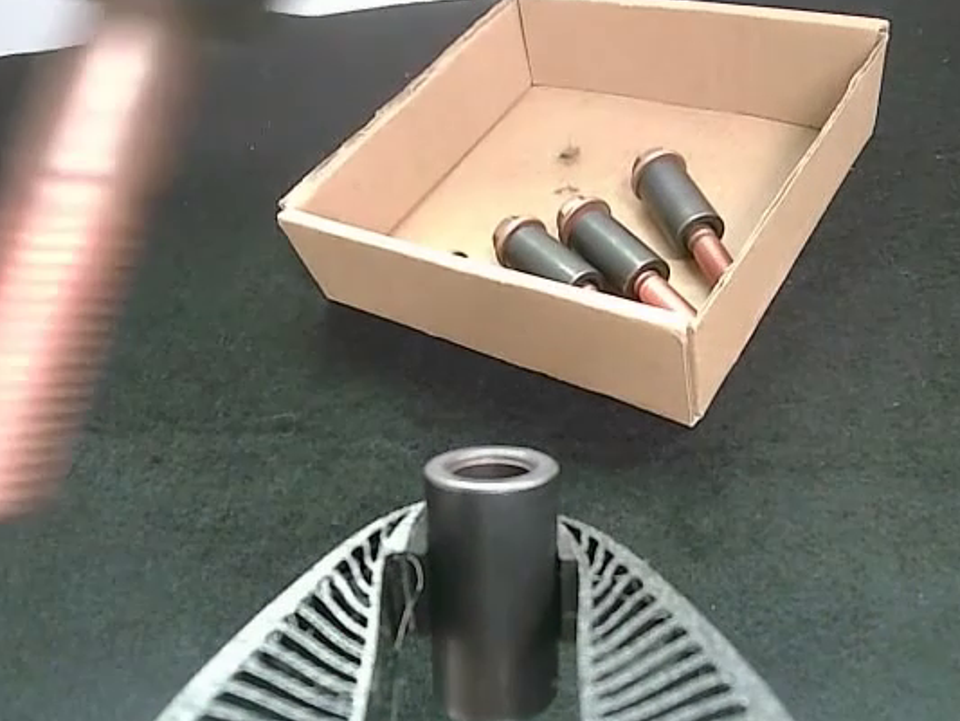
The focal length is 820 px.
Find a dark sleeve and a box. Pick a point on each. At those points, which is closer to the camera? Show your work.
Dark sleeve: at (494, 581), depth ~ 11.1 cm
Box: at (481, 301), depth ~ 24.2 cm
Compare the depths: 11.1 < 24.2
Closer to the camera: dark sleeve
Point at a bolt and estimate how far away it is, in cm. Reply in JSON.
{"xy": [51, 282], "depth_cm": 36.4}
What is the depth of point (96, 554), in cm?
26.0
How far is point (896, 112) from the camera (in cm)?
30.4
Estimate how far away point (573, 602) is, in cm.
11.5
